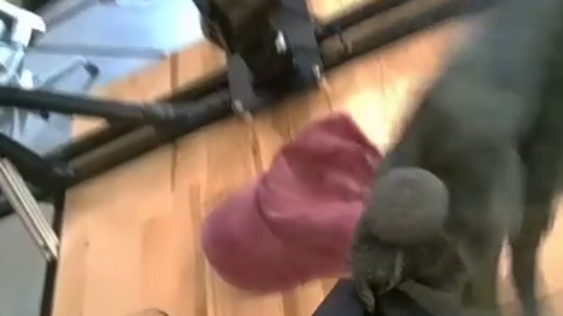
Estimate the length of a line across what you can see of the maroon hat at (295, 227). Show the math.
Physical size: about 20.6 cm
Edges: (233, 284), (379, 152)
Size in the image = sqrt((379 - 233)^2 + (284 - 152)^2) = 197 px
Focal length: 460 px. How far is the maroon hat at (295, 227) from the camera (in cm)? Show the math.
Depth = focal length * physical size / size in the image = 460 * 20.6 / 197 = 48.1 cm
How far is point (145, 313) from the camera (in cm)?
52.7
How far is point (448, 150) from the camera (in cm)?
11.5
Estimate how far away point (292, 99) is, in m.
0.586
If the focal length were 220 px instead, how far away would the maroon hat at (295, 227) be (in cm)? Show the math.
Depth = focal length * physical size / size in the image = 220 * 20.6 / 197 = 23.0 cm
